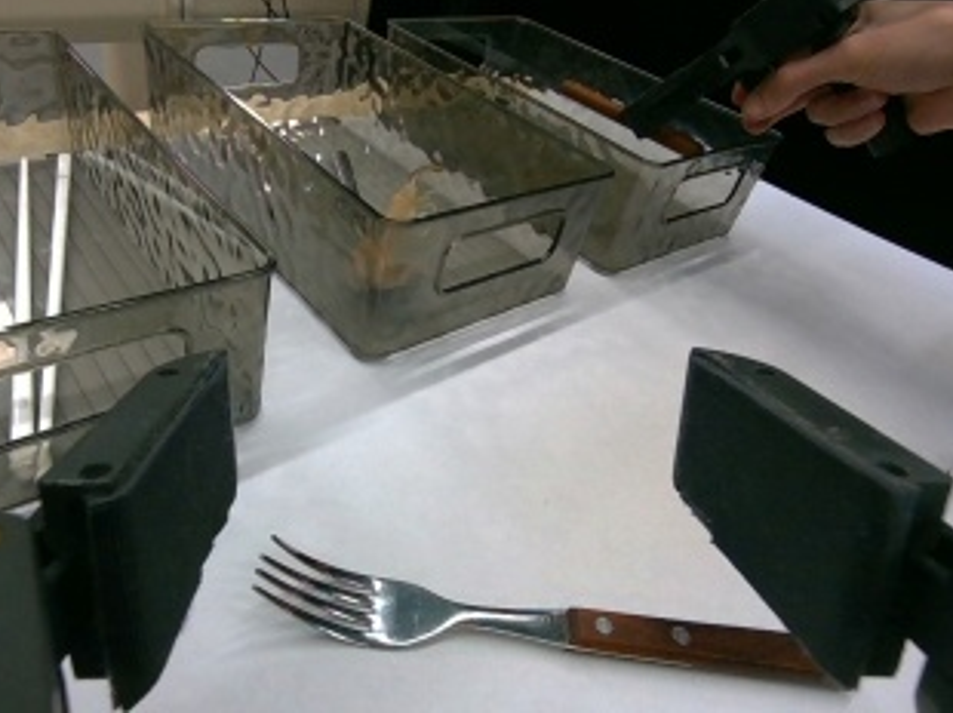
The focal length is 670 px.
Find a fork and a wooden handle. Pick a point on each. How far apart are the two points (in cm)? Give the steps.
Fork: pixel (376, 613), depth ~ 21.8 cm
Wooden handle: pixel (662, 640), depth ~ 21.9 cm
Difference in the image plane ~ 9.5 cm
Depth difference = 21.9 - 21.8 = 0.1 cm
Distance = sqrt(difference in the image plane**2 + depth difference**2) = sqrt(9.5**2 + 0.1**2) = 9.5 cm
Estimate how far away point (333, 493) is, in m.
0.25
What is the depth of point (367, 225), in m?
0.28
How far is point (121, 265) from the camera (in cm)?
33.8
